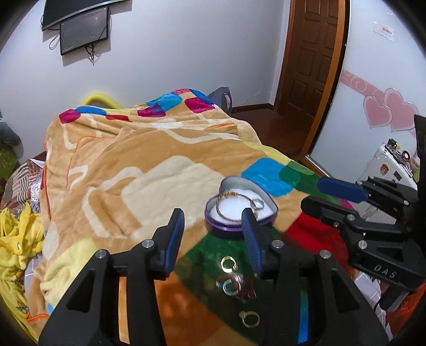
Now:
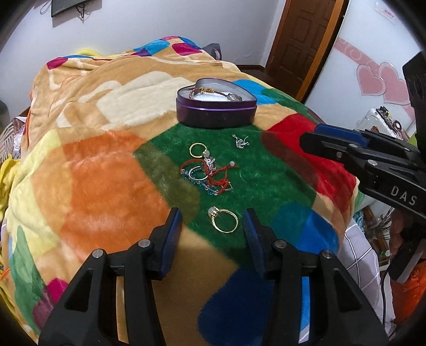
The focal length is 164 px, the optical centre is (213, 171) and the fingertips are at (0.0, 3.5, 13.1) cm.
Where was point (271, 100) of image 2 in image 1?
[288, 187]
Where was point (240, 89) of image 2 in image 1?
[261, 192]
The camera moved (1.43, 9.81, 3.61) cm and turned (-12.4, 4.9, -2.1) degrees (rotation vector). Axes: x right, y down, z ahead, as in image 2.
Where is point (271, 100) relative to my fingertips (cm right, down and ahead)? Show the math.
Match in image 1: (288, 187)
Lens distortion: too large to triangulate
Depth ~ 26.2 cm
Right of the camera ~ 10.4 cm
Down from the camera ~ -12.8 cm
Offset = (right, down, depth) - fingertips = (10.4, -12.8, 26.2) - (0.0, 3.5, 13.1) = (10.4, -16.3, 13.1) cm
Between the fingers? no
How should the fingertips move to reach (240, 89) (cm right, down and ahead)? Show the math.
Match in image 1: (261, 192)
Lens distortion: too large to triangulate
Depth ~ 21.4 cm
Right of the camera ~ 3.9 cm
Down from the camera ~ -11.9 cm
Offset = (right, down, depth) - fingertips = (3.9, -11.9, 21.4) - (0.0, 3.5, 13.1) = (3.9, -15.4, 8.3) cm
Between the fingers? no
